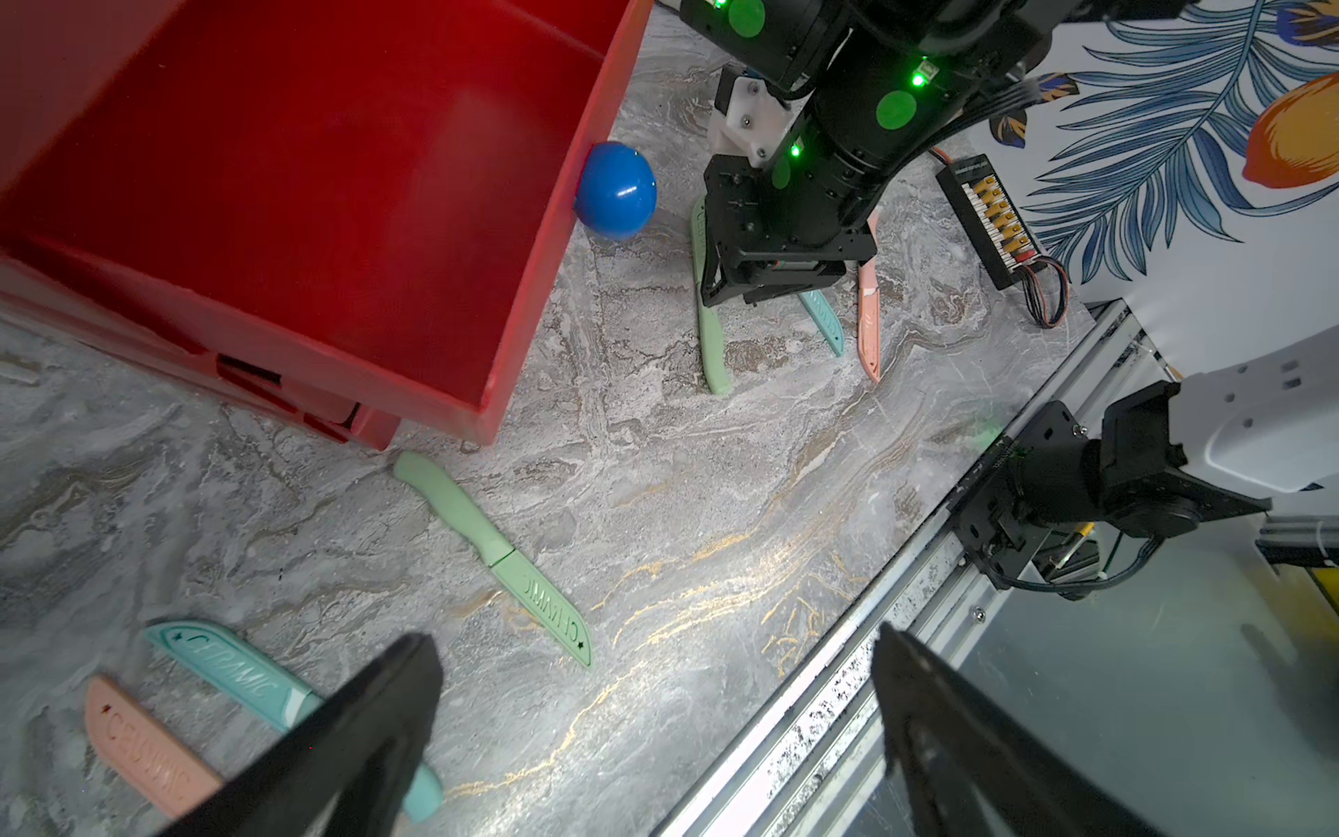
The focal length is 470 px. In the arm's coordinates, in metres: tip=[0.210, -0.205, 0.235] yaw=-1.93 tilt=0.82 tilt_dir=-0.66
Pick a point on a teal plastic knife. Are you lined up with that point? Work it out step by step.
Teal plastic knife: pixel (202, 646)
Going straight down, the gripper lands at: (552, 590)
Gap right in the image ≈ -0.174 m
Gap up in the image ≈ -0.023 m
Image right, in the arm's axes = (cos(yaw), sin(yaw)) = (cos(-1.93), sin(-1.93)) = (-0.352, -0.936)
Image up, in the arm's axes = (-sin(yaw), cos(yaw)) = (0.936, -0.352)
Move = gap right · image right + gap up · image up = -0.174 · (-0.352, -0.936) + (-0.023) · (0.936, -0.352) = (0.040, 0.171) m
Target = tip + move = (0.210, -0.205) + (0.040, 0.171) = (0.250, -0.034) m
Distance to move = √(0.040² + 0.171²) = 0.176 m
Lined up (within 0.02 m)? 0.176 ≥ 0.02, so no
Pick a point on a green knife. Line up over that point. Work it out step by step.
Green knife: pixel (523, 579)
Going straight down, the gripper lands at: (552, 590)
Gap right in the image ≈ -0.018 m
Gap up in the image ≈ 0.005 m
Image right, in the arm's axes = (cos(yaw), sin(yaw)) = (cos(-1.93), sin(-1.93)) = (-0.352, -0.936)
Image up, in the arm's axes = (-sin(yaw), cos(yaw)) = (0.936, -0.352)
Move = gap right · image right + gap up · image up = -0.018 · (-0.352, -0.936) + 0.005 · (0.936, -0.352) = (0.011, 0.015) m
Target = tip + move = (0.210, -0.205) + (0.011, 0.015) = (0.221, -0.190) m
Distance to move = √(0.011² + 0.015²) = 0.019 m
Lined up to begin with (within 0.02 m)? 0.019 < 0.02, so yes
